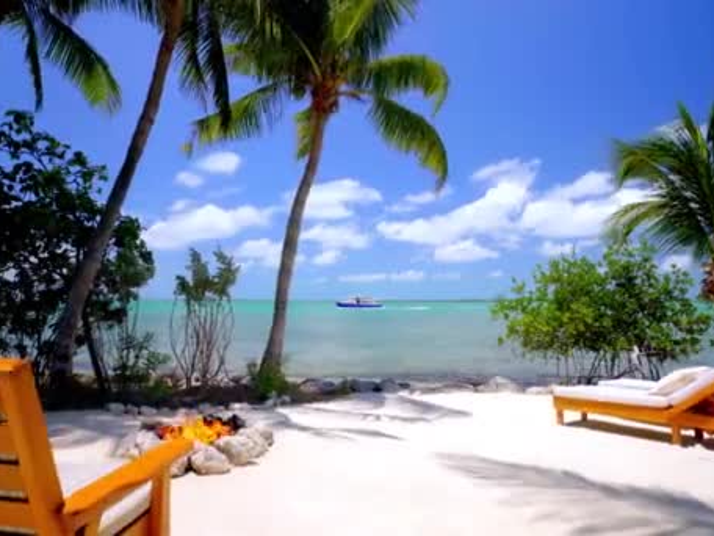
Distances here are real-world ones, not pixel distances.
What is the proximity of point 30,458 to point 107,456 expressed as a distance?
9.25ft

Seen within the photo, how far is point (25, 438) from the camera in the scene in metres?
1.14

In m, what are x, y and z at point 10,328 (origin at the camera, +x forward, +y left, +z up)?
(6.67, 4.57, -0.80)

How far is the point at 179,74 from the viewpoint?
7.28 m

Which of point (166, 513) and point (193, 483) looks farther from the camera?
point (193, 483)

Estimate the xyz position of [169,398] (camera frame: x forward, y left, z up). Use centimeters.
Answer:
(601, 224, -157)

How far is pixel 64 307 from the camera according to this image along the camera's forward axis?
6.29 metres

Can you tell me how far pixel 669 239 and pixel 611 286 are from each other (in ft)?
3.44

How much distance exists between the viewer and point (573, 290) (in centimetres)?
768

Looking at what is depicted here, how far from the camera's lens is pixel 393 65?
8452mm

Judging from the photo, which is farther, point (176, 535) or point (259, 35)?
point (259, 35)

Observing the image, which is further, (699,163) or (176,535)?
(699,163)

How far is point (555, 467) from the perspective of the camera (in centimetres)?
347

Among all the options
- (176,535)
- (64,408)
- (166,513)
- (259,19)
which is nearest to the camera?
(166,513)

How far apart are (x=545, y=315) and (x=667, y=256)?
200 centimetres

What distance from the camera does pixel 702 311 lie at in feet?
24.0

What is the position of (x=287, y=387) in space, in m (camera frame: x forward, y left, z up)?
(6.80, 0.95, -1.64)

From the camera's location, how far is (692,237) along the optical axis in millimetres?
6905

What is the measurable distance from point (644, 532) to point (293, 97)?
8039mm

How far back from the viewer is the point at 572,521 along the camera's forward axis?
2493mm

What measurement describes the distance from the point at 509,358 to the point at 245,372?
24.0 feet

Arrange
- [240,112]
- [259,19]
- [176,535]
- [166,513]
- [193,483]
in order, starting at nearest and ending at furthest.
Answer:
[166,513], [176,535], [193,483], [259,19], [240,112]

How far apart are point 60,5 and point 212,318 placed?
4937 millimetres
